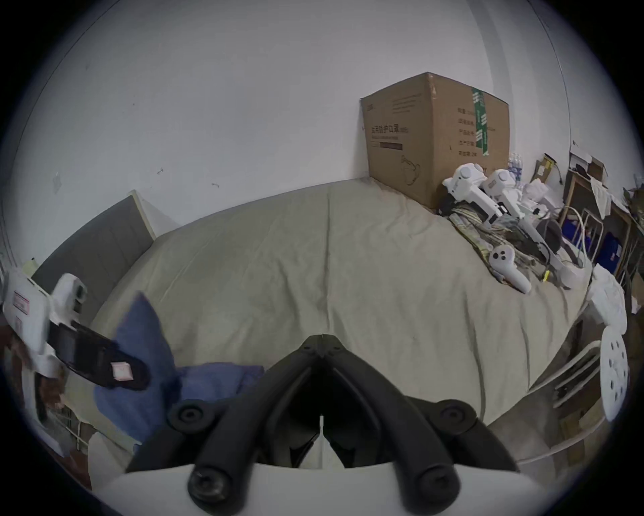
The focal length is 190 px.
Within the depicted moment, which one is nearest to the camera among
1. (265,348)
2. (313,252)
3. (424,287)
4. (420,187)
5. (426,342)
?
(426,342)

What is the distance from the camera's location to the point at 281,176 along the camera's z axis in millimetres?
1025

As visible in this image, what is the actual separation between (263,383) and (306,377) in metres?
0.019

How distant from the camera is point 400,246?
17.59 inches

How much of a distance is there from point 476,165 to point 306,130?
85.9cm

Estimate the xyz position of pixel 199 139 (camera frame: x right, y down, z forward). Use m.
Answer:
(-0.690, -0.667, 0.789)

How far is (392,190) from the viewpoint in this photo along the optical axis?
32.15 inches

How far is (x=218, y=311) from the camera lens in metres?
0.359

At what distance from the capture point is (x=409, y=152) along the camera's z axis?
2.113 feet

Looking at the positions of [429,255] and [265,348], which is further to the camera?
[429,255]

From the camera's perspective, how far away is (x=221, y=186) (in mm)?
976

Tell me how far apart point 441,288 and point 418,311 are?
8.1 centimetres

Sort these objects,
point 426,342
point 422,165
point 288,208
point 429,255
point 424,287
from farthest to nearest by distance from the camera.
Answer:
1. point 288,208
2. point 422,165
3. point 429,255
4. point 424,287
5. point 426,342

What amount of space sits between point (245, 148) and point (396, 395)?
1.158 meters

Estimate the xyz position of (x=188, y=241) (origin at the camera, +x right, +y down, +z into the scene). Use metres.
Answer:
(-0.619, -0.079, 0.740)

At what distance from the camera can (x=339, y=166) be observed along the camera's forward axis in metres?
1.059

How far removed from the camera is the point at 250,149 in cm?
90.1

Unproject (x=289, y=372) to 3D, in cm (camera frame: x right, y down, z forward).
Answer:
(-1.4, 5.0, 7.4)

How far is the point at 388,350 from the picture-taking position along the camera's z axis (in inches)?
9.62

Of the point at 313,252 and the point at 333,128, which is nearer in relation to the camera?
the point at 313,252

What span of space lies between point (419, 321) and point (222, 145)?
116.9 cm

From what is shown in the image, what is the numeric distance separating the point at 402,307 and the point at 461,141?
0.651m

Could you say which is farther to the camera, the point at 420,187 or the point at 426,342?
the point at 420,187
